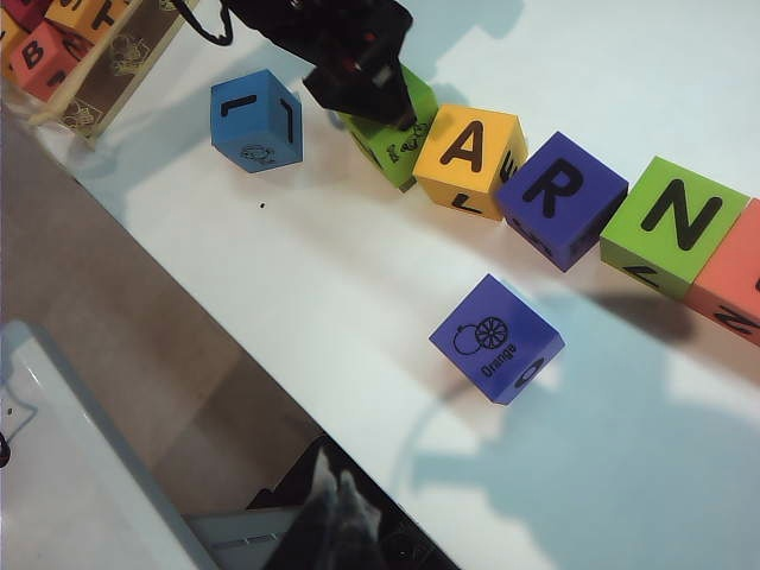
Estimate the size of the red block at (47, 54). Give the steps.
Real size ≈ 6.7 cm
Opposite edges: (21, 86), (66, 32)
Apparent size = √((66 − 21)² + (86 − 32)²) = 70 px
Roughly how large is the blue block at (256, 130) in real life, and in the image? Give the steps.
Real size ≈ 7.5 cm
Opposite edges: (253, 73), (259, 170)
Apparent size = √((259 − 253)² + (170 − 73)²) = 97 px
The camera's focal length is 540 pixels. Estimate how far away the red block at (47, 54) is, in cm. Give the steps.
Depth = focal length × real size / apparent size = 540 × 6.7 / 70 = 51.7 cm
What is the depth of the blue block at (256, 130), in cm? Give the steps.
Depth = focal length × real size / apparent size = 540 × 7.5 / 97 = 41.8 cm
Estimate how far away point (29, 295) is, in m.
1.822
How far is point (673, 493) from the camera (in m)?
0.300
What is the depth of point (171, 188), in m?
0.494
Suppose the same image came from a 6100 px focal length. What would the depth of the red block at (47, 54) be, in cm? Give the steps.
Depth = focal length × real size / apparent size = 6100 × 6.7 / 70 = 583.9 cm
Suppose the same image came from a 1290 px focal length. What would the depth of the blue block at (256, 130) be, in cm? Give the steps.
Depth = focal length × real size / apparent size = 1290 × 7.5 / 97 = 99.7 cm
